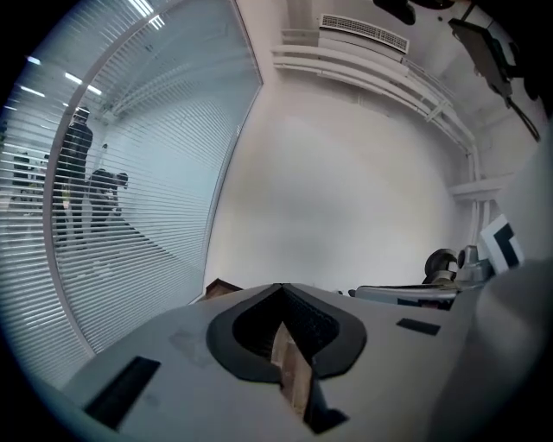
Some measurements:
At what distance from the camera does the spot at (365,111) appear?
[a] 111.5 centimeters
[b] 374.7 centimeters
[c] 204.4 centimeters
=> a
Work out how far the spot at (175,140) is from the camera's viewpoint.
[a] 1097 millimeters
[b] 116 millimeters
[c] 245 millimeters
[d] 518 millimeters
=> d
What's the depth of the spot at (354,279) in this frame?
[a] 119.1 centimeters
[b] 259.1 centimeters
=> a
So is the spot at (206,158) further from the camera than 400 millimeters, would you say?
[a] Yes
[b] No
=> a
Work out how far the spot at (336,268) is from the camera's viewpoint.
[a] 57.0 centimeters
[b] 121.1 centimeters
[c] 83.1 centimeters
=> b
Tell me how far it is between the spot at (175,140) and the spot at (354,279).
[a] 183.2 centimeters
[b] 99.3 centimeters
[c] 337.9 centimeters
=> a
